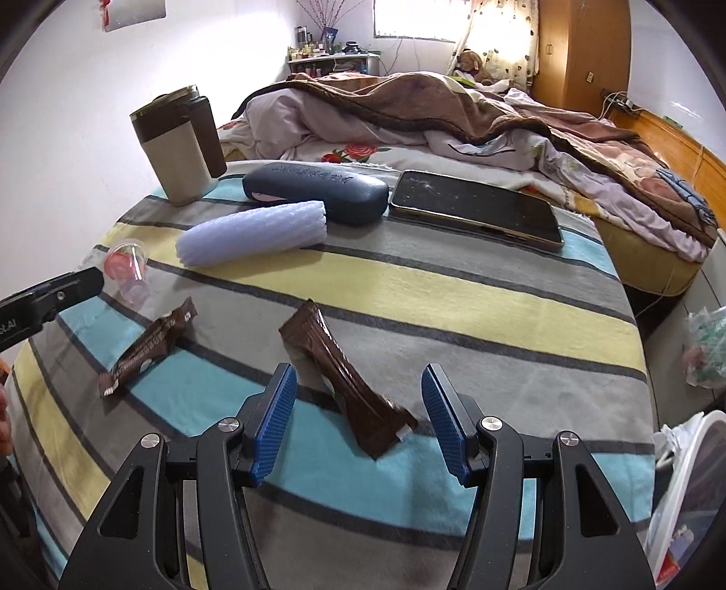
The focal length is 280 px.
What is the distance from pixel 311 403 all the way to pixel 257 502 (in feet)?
0.181

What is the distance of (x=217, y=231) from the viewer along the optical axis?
171 mm

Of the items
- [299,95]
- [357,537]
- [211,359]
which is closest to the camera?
[357,537]

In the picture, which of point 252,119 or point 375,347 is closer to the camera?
point 375,347

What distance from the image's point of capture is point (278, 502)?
9.4cm

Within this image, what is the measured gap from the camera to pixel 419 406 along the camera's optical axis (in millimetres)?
121

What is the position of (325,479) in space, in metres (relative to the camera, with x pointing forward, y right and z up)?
(0.102, -0.013, -0.076)

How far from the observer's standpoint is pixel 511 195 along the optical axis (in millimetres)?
226

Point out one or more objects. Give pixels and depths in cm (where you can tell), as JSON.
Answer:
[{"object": "bed", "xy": [453, 105], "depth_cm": 59.1}, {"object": "tablet", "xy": [476, 211], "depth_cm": 21.0}, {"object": "dark blue glasses case", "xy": [315, 191]}, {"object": "white foam sleeve", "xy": [254, 234], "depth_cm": 17.5}, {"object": "liner", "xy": [684, 495]}, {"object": "brown snack wrapper", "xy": [349, 386], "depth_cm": 11.4}]

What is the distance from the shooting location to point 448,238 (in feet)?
0.652

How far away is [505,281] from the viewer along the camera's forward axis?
0.168 metres

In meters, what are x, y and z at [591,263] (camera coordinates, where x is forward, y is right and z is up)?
(0.177, 0.206, 0.033)

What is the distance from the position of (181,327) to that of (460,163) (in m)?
0.626

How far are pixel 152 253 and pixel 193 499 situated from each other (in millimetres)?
216

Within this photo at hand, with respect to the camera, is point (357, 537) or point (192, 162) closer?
point (357, 537)

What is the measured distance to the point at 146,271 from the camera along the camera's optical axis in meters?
0.195

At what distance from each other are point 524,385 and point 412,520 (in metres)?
0.086

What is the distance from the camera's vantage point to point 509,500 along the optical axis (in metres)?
0.045
